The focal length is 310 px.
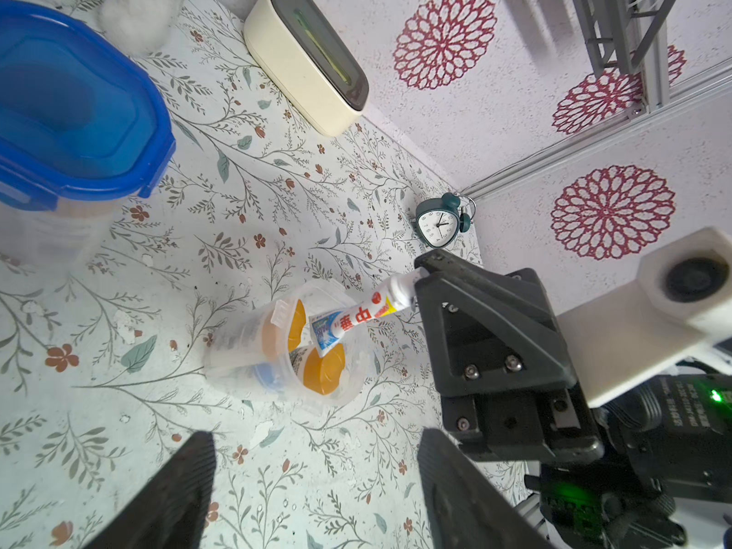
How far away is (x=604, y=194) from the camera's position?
0.796 m

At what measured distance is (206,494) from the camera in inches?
3.06

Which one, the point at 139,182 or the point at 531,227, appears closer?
the point at 139,182

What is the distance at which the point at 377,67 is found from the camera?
1.875 feet

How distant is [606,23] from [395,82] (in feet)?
1.064

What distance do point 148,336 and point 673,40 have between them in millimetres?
940

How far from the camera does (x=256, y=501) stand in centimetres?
26.6

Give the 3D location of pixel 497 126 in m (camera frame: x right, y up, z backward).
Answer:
(0.299, 0.324, -0.759)

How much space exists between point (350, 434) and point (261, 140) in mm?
359

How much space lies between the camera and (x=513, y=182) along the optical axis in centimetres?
91.2

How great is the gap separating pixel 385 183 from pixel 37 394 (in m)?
0.532

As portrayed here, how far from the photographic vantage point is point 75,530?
0.176 meters

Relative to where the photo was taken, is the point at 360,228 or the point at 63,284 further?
the point at 360,228

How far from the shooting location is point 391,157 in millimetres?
629

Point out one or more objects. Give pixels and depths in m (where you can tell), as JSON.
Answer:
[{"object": "small white toothpaste tube", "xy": [353, 314], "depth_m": 0.180}, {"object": "open clear cup", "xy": [240, 342]}]

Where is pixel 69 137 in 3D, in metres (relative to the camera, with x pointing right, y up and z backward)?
(-0.130, 0.057, -0.118)

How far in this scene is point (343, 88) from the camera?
16.85 inches

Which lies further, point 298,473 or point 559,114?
point 559,114
